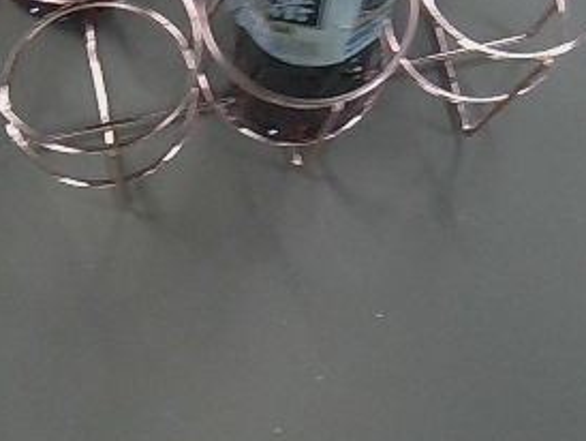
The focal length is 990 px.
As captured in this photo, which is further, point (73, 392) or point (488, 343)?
point (488, 343)

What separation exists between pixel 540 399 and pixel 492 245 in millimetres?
78

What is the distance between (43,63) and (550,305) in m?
0.279

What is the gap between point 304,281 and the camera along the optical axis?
488mm

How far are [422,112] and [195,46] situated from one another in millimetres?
122

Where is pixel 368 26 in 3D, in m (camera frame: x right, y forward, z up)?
(0.029, 0.385, 0.075)

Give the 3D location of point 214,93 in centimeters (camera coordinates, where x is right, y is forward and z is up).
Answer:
(-3.9, 49.4, 6.4)

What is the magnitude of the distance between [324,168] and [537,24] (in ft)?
0.454

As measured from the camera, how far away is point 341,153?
0.503 metres

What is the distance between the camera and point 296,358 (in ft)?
1.576

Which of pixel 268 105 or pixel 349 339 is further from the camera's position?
pixel 349 339

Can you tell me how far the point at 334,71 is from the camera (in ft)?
1.360

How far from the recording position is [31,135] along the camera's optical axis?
46.6 cm

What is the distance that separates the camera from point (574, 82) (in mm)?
527

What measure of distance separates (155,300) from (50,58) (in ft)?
0.435

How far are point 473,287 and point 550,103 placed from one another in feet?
0.349

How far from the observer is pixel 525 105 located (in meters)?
0.521

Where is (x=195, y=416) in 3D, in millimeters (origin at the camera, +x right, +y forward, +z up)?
(-46, 469, -92)

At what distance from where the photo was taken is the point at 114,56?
496 millimetres

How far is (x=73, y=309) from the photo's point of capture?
47.1 cm
